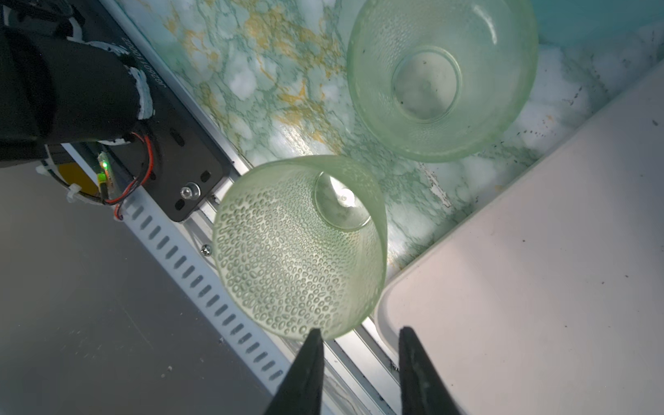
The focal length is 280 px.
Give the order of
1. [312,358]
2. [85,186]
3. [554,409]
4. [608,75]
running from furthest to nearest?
1. [85,186]
2. [554,409]
3. [608,75]
4. [312,358]

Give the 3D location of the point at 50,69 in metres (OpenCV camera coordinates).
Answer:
(-0.152, -0.071, 0.162)

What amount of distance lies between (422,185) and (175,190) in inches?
7.75

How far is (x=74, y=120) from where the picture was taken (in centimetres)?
17.9

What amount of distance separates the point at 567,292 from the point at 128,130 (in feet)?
1.106

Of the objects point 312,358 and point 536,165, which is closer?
point 312,358

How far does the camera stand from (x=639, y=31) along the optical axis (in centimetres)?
13.5

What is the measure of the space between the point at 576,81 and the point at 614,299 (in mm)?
143

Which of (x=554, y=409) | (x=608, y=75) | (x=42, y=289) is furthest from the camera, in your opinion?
(x=42, y=289)

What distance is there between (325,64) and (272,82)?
0.042 metres

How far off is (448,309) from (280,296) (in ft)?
0.449

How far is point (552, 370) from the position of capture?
20.2cm

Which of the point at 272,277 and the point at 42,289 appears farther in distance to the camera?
the point at 42,289

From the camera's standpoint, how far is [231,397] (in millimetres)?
294

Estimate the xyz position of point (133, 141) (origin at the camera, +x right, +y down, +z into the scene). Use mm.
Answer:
(-156, -50, 232)

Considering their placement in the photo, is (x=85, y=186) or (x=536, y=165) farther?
(x=85, y=186)

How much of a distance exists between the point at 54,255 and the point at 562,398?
0.468 m

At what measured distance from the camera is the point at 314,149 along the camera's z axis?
20.8 centimetres

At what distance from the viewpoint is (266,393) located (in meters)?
0.282

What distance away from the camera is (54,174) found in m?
0.266

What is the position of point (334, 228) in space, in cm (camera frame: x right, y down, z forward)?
(0.4, 1.5, 22.0)

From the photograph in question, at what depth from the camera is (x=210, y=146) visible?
223 mm

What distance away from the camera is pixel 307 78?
0.195 meters
